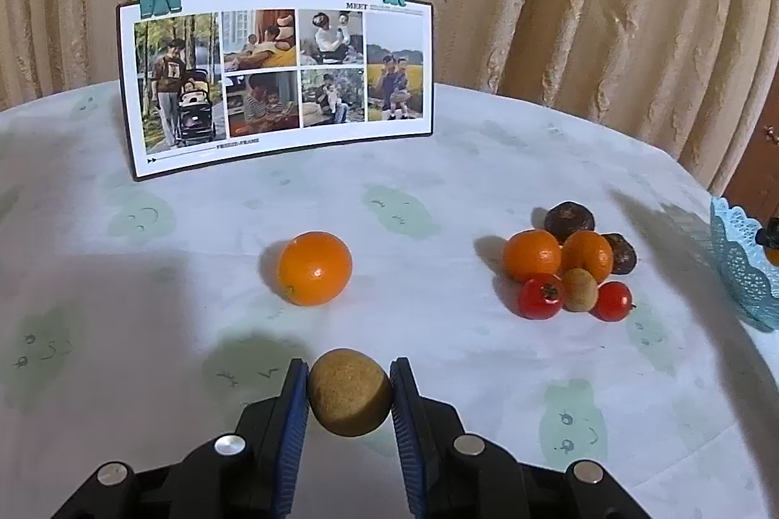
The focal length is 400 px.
Does the lone orange seen at (315, 267) fit in 0.09 metres of space side to side?
A: No
B: Yes
B
The lone orange seen at (315, 267) or the photo board seen at (283, 77), farther from camera?
A: the lone orange
B: the photo board
B
Please tell me the depth of the round brown kiwi seen at (349, 392) as seen from the camera.
A: 0.106 metres
B: 0.024 metres
C: 0.050 metres
A
